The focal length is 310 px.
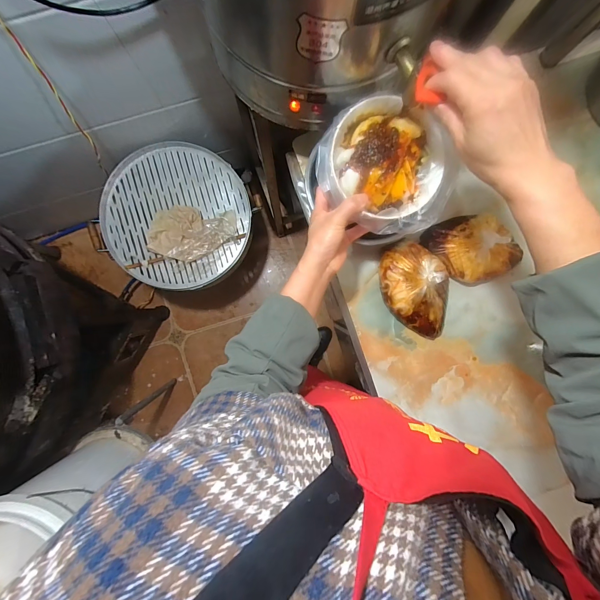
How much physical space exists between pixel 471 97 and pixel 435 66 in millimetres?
74

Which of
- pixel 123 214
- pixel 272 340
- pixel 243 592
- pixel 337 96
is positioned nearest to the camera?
pixel 243 592

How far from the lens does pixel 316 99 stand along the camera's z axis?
1.351 ft

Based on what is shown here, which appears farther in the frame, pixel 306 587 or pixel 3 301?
pixel 3 301

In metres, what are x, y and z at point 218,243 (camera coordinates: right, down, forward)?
(-0.254, -0.175, 0.974)

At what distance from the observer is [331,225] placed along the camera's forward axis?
415 millimetres

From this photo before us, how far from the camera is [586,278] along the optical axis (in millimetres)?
250

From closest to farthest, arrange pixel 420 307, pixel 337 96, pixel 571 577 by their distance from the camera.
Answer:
1. pixel 571 577
2. pixel 337 96
3. pixel 420 307

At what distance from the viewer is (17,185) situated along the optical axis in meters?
1.14

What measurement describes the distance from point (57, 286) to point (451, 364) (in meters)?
0.96

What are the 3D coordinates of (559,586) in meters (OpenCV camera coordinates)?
(0.157, 0.174, 0.189)

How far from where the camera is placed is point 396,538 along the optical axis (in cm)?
18.0

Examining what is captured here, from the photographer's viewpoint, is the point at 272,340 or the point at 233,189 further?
the point at 233,189

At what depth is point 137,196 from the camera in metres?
0.98

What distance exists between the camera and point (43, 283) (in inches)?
30.14

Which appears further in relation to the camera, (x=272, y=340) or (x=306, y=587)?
(x=272, y=340)

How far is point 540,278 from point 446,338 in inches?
13.38

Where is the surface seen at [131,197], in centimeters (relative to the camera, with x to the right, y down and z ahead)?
(-53.1, -32.3, 98.3)

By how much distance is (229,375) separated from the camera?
1.207ft

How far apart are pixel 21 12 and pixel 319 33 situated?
56.6 cm

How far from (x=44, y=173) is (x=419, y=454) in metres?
1.54

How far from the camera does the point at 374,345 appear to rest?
589mm

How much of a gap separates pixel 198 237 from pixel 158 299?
58.2 cm
